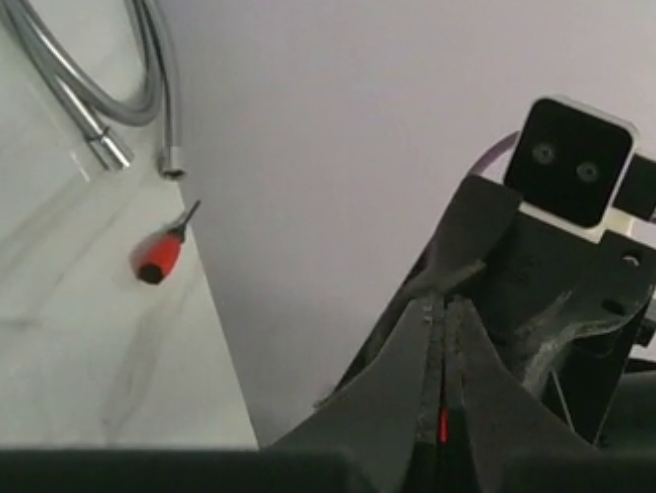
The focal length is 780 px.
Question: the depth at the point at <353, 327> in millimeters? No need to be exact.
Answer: roughly 806mm

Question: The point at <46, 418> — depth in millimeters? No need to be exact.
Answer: roughly 488mm

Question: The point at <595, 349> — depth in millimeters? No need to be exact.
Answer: roughly 239mm

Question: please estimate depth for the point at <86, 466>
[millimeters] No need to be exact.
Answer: roughly 37mm

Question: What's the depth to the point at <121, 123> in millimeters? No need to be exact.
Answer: roughly 642mm

